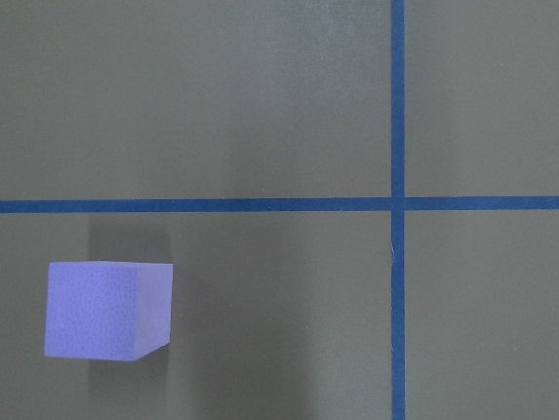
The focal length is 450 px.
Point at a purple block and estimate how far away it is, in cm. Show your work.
Pixel: (107, 310)
Endpoints: (46, 308), (171, 313)
Size in the image = sqrt((171 - 46)**2 + (313 - 308)**2) = 125 px
Real size ~ 8.3 cm
Distance = focal length * real size / size in the image = 450 * 8.3 / 125 = 29.9 cm
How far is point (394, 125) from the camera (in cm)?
34.2
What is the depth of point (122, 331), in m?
0.288
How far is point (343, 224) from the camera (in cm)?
34.3
